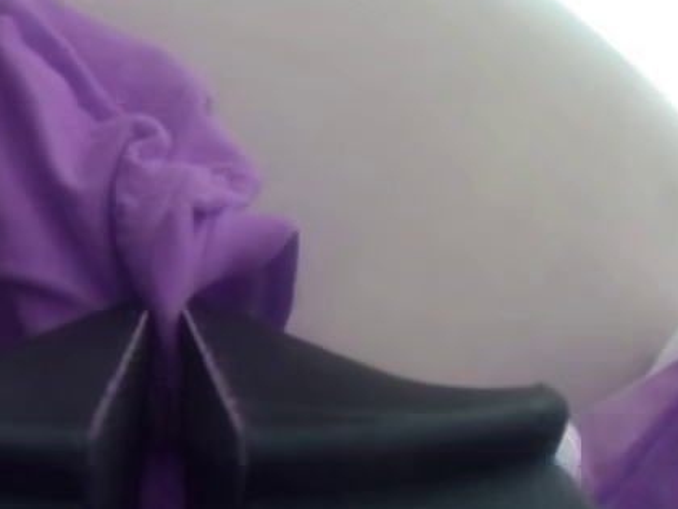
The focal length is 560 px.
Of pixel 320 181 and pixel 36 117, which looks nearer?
pixel 36 117

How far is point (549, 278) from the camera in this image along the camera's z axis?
21.7cm

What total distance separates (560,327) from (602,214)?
0.05 metres

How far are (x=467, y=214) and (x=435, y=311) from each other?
1.50 inches

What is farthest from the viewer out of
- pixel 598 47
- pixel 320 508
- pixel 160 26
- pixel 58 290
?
pixel 598 47

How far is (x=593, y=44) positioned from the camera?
0.23m

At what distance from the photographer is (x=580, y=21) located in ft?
0.74

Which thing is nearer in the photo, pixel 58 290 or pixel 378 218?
pixel 58 290

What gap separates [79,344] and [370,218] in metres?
0.15

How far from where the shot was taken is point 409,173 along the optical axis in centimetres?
20.7

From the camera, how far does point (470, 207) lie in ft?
0.69

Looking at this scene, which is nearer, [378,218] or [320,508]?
[320,508]

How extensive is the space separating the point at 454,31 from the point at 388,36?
0.03 m

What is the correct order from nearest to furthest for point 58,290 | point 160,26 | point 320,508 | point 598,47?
point 320,508 < point 58,290 < point 160,26 < point 598,47

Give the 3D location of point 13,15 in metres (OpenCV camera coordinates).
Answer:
(-0.085, -0.064, 0.120)

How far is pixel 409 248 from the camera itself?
8.10 inches

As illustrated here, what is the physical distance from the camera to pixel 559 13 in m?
0.22

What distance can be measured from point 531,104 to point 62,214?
0.19m

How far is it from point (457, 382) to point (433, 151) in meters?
0.09

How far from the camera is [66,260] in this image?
11.1 centimetres

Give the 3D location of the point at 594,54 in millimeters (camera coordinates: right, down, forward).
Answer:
(124, -82, 226)

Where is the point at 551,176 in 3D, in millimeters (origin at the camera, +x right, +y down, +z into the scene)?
(90, -28, 218)

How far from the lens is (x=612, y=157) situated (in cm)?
22.5
